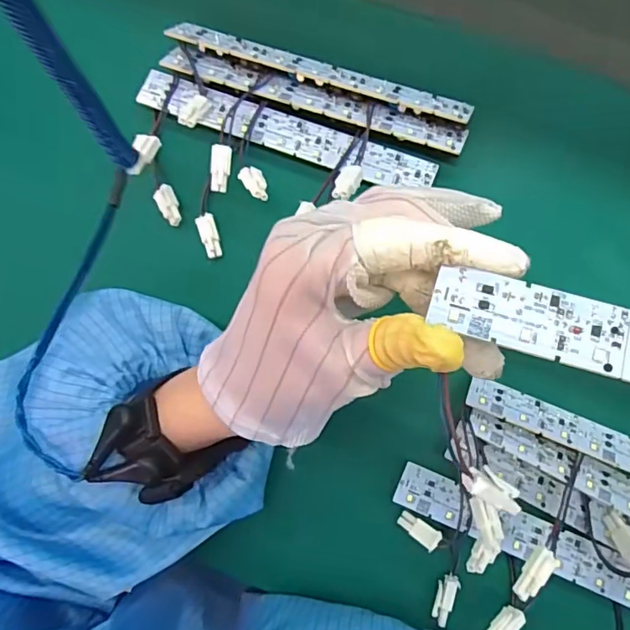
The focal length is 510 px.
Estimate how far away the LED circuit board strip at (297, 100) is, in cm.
30.9
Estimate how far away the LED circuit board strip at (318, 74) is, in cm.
31.0
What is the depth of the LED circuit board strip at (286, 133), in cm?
31.3
